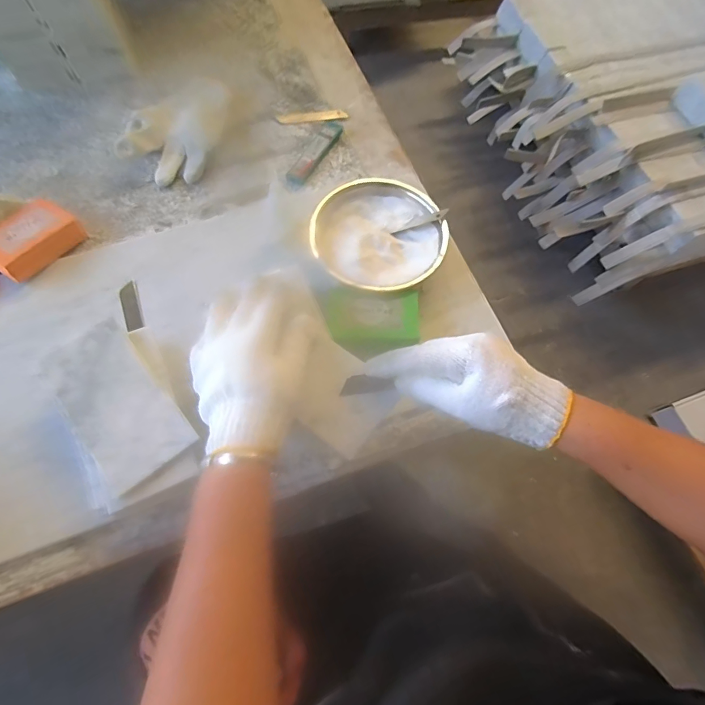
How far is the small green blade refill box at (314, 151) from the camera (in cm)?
56.5
